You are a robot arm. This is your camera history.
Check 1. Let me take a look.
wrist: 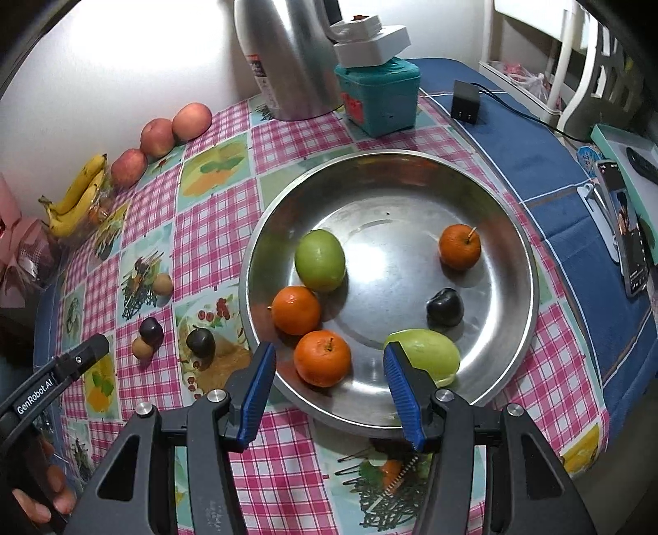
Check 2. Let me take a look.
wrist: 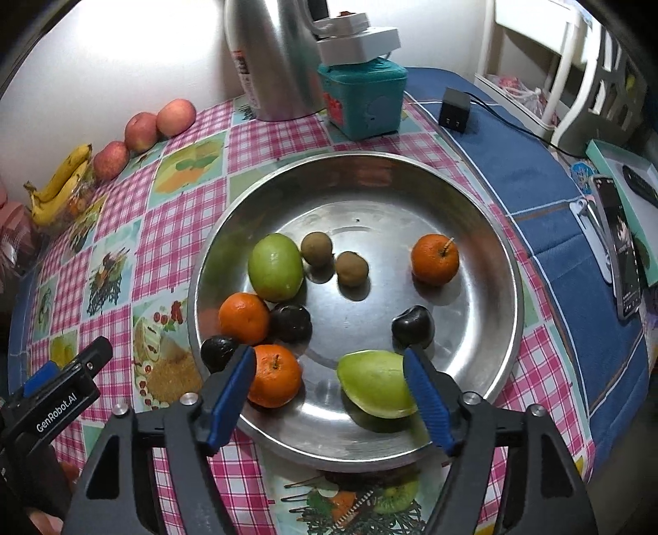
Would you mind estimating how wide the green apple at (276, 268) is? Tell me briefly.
roughly 3.7cm

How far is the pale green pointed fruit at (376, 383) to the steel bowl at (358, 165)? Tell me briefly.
Looks like 16.8cm.

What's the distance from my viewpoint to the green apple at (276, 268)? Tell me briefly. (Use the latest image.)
Maybe 15.5cm.

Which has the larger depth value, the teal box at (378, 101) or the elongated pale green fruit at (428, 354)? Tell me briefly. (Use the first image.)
I think the teal box.

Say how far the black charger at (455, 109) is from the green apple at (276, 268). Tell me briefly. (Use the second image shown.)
Approximately 27.7cm.

